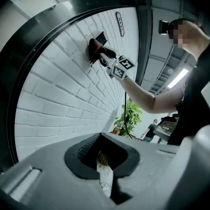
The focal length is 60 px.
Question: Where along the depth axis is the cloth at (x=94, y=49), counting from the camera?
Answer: 22.8 centimeters

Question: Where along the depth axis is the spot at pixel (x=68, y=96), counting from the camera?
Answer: 27.2 centimeters

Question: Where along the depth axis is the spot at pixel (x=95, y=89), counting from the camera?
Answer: 44.1 centimeters

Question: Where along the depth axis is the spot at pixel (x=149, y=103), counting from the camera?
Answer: 32.0 centimeters

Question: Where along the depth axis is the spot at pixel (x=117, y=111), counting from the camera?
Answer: 162.2 centimeters

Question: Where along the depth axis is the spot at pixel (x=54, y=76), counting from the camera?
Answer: 17.9 centimeters

